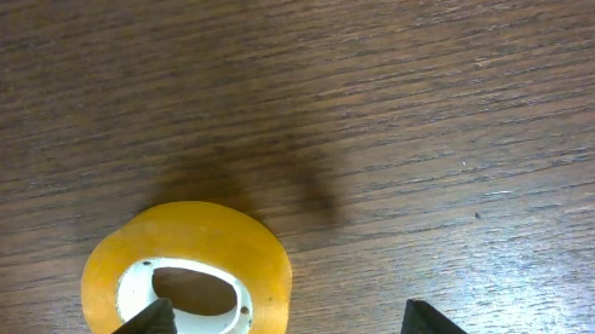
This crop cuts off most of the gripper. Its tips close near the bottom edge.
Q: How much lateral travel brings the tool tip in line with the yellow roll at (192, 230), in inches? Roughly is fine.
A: 1 in left
